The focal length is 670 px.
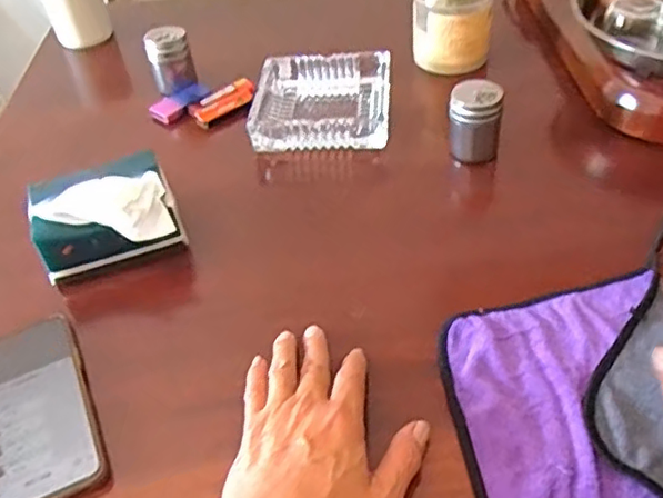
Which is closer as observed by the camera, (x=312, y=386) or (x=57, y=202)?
(x=312, y=386)

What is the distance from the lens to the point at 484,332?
0.512 m

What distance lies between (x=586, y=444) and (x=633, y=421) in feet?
0.120

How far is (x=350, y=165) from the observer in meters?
0.721

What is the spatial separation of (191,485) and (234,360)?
0.330 feet

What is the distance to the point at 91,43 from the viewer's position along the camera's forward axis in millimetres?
966

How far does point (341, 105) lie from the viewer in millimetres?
772

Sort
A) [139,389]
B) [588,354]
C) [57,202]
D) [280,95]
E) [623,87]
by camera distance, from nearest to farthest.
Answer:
1. [588,354]
2. [139,389]
3. [57,202]
4. [623,87]
5. [280,95]

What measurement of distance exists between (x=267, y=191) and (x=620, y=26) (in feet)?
1.359

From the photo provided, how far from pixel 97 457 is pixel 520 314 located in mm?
329

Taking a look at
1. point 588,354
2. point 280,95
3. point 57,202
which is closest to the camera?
point 588,354

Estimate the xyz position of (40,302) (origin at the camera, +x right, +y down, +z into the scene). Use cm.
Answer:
(-25.7, 4.8, 60.0)

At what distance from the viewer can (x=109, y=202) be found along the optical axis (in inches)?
22.76

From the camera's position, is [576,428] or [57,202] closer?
[576,428]

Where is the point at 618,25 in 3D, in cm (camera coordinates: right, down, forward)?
(30.0, -23.4, 69.1)

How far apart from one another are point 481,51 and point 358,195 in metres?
0.241

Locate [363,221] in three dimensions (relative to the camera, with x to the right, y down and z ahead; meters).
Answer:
(0.036, -0.030, 0.741)

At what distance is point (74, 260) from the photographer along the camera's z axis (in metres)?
0.588

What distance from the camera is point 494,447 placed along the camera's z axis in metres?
0.443

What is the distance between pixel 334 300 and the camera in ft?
1.897

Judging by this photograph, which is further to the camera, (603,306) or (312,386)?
(603,306)

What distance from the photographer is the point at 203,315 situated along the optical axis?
0.572 meters
